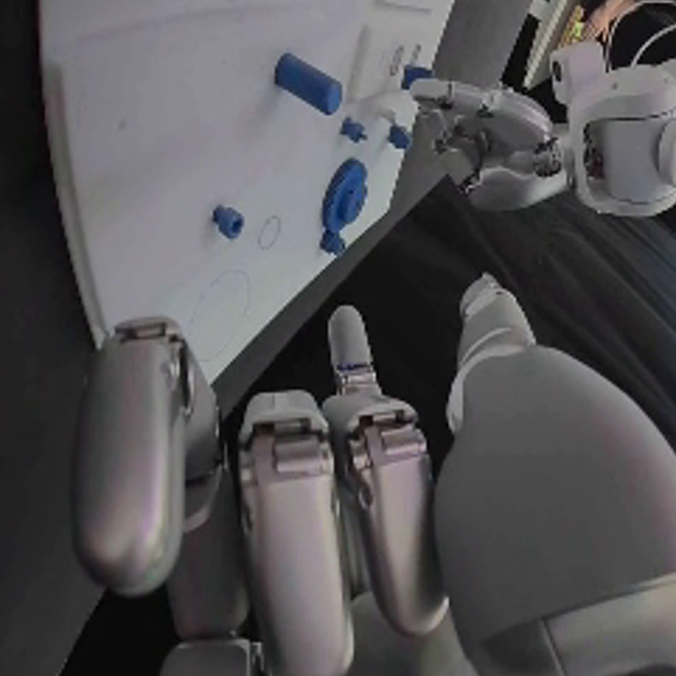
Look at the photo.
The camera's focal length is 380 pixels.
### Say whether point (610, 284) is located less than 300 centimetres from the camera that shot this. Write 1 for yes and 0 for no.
1

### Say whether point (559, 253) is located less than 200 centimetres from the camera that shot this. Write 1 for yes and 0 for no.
1

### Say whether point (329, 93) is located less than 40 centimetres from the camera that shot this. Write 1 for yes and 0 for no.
1

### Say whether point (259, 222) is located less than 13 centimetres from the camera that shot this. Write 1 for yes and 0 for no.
0

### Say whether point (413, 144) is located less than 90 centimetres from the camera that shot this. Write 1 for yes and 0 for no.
1

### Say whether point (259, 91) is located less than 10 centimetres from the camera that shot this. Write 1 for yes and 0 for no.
0

